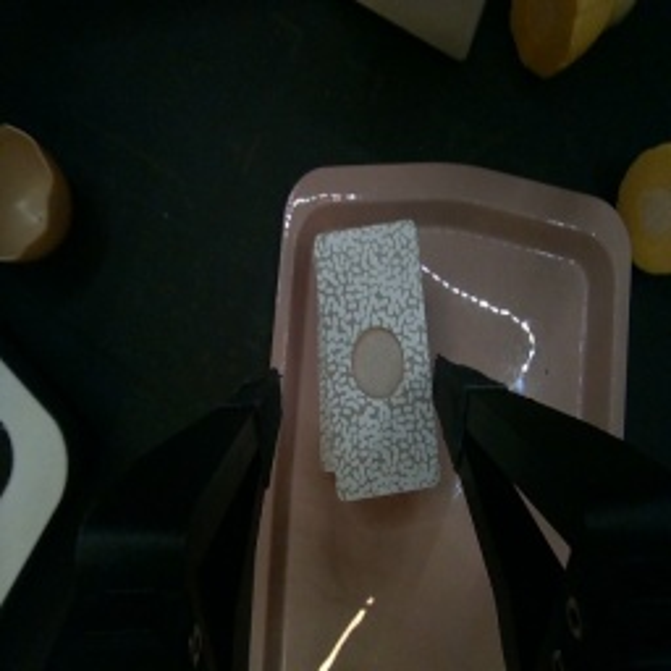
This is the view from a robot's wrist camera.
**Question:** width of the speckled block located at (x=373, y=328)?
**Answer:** The speckled block located at (x=373, y=328): about 1.6in.

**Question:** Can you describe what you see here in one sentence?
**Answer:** Two dark gripper fingers are on either side of a speckled grey-and-white block with an oval mark, over a pinkish tray on a dark surface with a brown shell-like object, yellow-orange pieces and pale objects around it.

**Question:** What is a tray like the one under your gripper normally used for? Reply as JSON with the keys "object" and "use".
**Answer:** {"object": "tray", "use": "holding or carrying items"}

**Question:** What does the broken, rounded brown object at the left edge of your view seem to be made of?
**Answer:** It seems to be made of eggshell.

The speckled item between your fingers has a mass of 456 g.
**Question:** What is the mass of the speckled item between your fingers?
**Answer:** 456 g

